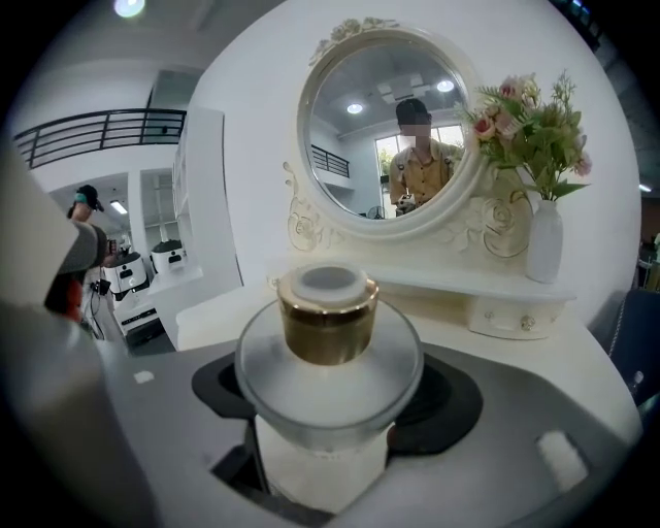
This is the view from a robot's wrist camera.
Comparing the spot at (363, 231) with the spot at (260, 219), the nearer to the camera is the spot at (363, 231).
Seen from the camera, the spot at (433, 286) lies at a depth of 21.6 centimeters.
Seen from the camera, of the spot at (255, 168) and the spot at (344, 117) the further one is the spot at (255, 168).
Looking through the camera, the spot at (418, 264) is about 32.3 centimeters away.
